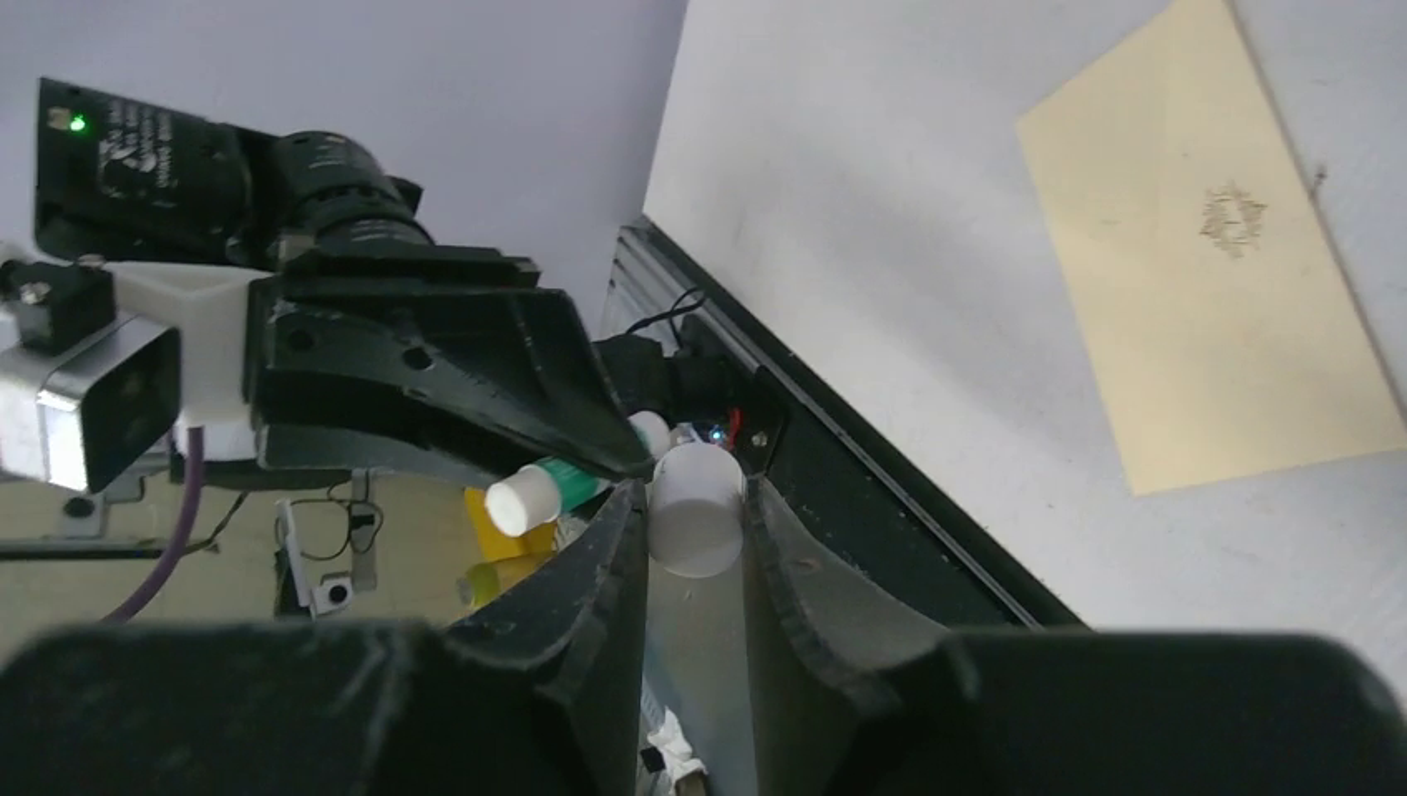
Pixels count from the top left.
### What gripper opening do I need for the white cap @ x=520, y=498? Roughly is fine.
Roughly 1 inch

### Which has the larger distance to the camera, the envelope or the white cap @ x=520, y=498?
The envelope

